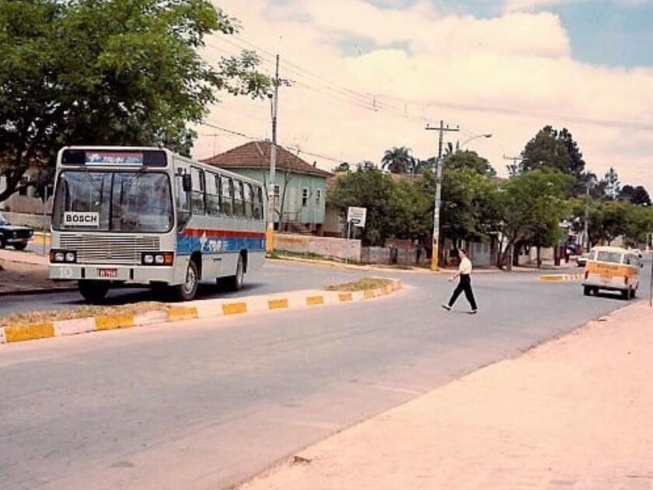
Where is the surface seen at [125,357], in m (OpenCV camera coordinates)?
(-2.59, 1.45, 12.35)

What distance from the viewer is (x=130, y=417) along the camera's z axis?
28.6 ft

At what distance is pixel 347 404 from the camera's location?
10.3m

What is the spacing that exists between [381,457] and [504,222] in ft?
203

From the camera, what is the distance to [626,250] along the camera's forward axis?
37.5m

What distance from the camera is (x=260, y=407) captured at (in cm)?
971

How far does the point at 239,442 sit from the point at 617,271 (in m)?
30.7

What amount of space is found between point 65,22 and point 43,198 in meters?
3.89

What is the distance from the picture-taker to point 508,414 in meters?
9.74

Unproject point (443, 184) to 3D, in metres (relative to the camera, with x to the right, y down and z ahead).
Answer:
(7.58, -3.91, 62.07)

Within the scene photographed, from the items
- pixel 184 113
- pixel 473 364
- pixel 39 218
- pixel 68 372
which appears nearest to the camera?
pixel 68 372

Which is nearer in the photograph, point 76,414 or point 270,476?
point 270,476

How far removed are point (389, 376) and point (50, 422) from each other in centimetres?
533

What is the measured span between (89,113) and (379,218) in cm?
4094

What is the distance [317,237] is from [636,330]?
36.6m

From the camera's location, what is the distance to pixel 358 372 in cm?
1256

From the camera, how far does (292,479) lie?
688cm

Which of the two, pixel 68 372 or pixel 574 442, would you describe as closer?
pixel 574 442

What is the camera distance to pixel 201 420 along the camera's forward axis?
29.1 ft

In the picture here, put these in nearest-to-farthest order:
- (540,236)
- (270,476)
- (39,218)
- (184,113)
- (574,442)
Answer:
(270,476), (574,442), (184,113), (39,218), (540,236)

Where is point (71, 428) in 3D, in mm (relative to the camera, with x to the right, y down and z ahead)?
(-2154, 1544, 8085)

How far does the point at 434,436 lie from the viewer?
332 inches

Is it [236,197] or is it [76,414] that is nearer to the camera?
[76,414]
